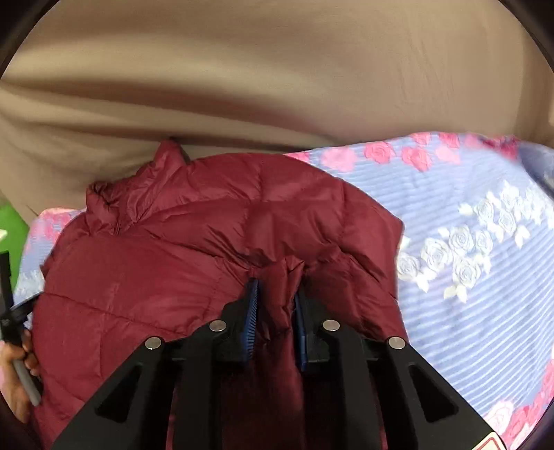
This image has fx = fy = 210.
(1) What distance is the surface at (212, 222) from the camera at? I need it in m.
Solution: Along the camera's viewing axis, the surface at (212, 222) is 0.152 m out.
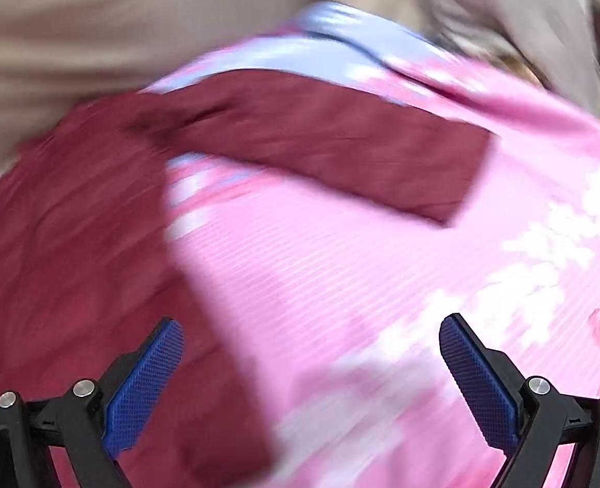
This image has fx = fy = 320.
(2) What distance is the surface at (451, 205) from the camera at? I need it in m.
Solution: Along the camera's viewing axis, the surface at (451, 205) is 0.229 m out.
